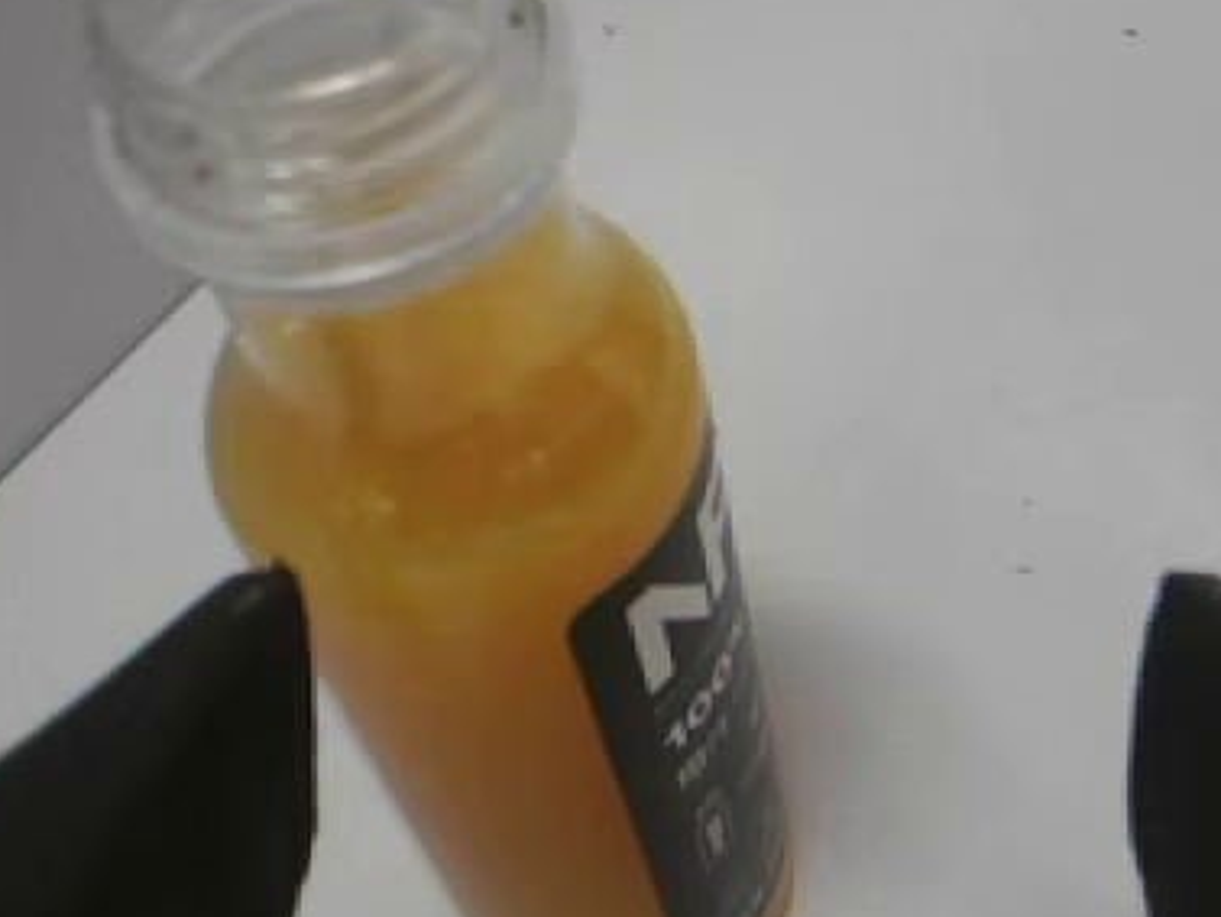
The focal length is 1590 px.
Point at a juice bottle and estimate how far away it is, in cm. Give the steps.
Location: (467, 442)
Opposite edges: (245, 541), (695, 350)
Apparent span = sqrt((695 - 245)^2 + (541 - 350)^2) = 489 px
True span: about 4.8 cm
Distance = focal length * true span / apparent span = 1590 * 4.8 / 489 = 15.6 cm
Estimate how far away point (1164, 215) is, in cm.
33.6
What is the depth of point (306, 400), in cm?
14.3
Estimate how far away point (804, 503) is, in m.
0.298
